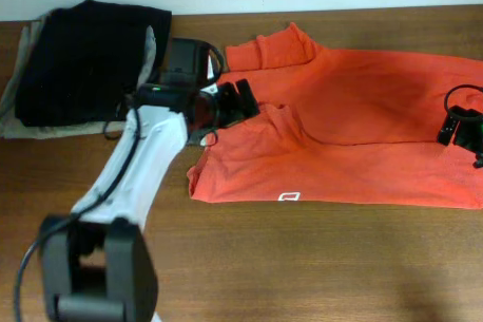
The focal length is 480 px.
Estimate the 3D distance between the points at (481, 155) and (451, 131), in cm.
6.1
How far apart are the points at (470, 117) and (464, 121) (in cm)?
1.3
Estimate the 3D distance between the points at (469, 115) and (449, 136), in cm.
4.7
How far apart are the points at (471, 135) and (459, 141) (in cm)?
2.5
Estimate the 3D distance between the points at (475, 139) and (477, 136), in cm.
0.9
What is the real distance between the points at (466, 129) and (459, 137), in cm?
1.9
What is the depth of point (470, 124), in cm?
78.0
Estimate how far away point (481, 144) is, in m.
0.76
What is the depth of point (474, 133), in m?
0.78
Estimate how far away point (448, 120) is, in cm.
79.7
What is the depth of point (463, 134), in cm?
77.6
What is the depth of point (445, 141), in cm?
79.9
